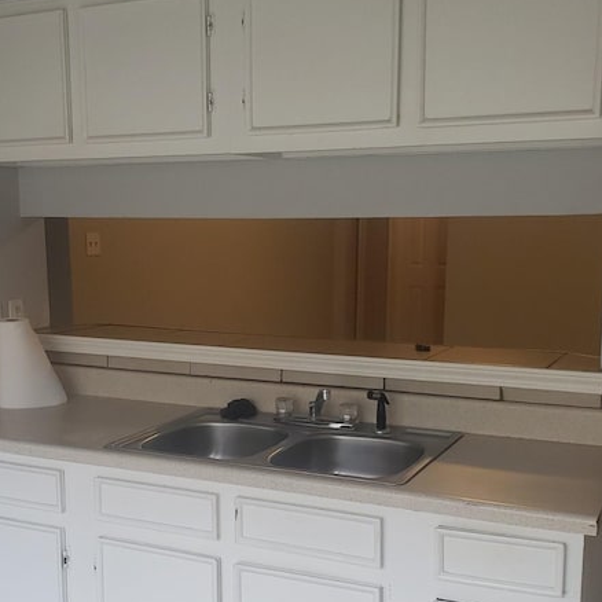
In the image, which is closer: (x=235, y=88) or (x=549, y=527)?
(x=549, y=527)

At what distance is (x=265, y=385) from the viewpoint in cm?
257

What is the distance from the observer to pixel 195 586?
2066mm

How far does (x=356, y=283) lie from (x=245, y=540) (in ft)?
14.0

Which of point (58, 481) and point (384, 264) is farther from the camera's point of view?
point (384, 264)

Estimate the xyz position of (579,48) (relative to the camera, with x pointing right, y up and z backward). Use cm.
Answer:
(59, 53, -188)

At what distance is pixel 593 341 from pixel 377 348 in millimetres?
3301

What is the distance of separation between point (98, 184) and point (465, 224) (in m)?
3.45

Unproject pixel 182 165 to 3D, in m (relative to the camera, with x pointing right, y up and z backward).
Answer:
(-0.36, 0.41, -2.58)

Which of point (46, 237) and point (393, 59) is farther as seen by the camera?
point (46, 237)

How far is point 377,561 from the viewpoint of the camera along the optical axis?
188 centimetres

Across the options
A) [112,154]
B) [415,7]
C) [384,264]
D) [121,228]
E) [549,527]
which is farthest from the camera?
[384,264]

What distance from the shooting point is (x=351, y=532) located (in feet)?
6.22

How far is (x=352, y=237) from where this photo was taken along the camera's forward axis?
20.5 feet

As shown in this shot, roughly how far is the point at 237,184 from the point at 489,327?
11.2 ft

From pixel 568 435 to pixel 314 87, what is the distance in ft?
3.58

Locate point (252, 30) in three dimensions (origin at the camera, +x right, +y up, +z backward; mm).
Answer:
(-122, 668, -2165)

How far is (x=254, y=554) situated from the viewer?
2.00m

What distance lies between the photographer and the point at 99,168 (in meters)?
2.71

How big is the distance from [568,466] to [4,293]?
1878 mm

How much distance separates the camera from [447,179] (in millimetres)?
2267

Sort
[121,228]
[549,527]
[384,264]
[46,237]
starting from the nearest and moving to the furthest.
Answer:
[549,527], [46,237], [121,228], [384,264]

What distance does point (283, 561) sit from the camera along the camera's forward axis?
197cm
